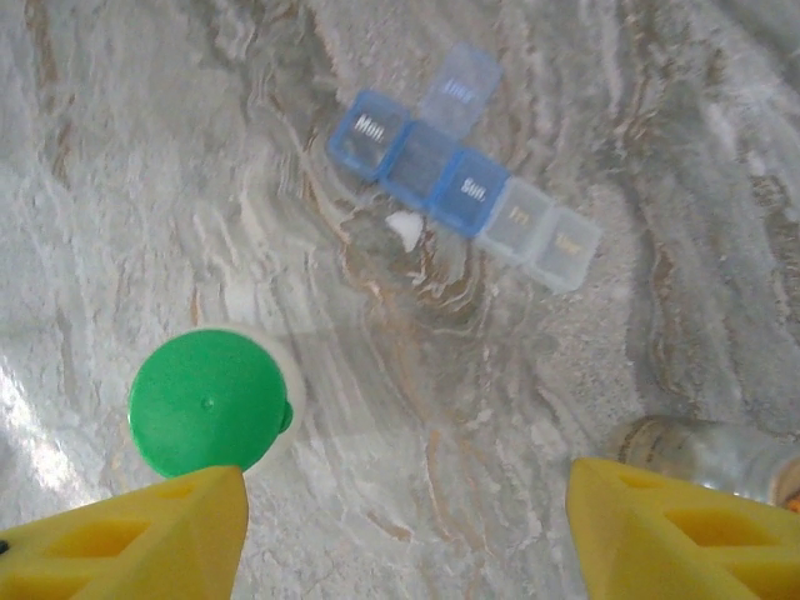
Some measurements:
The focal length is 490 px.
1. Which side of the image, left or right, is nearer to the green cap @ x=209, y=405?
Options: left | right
left
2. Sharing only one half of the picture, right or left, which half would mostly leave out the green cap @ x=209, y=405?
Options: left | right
right
